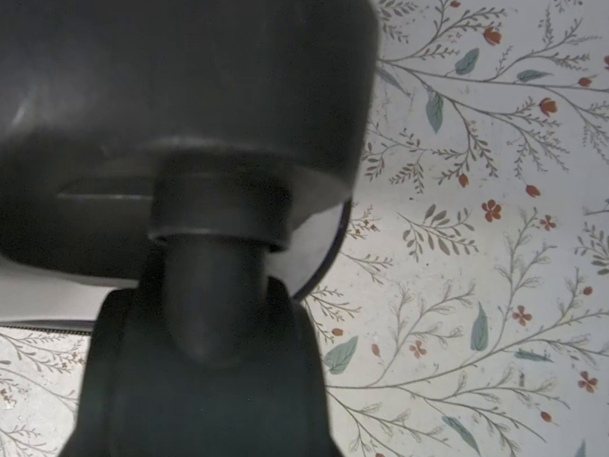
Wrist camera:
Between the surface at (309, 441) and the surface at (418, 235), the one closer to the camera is the surface at (309, 441).
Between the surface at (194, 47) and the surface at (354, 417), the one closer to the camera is the surface at (194, 47).
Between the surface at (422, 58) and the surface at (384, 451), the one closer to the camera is the surface at (384, 451).
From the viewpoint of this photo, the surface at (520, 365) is 35.6cm away.
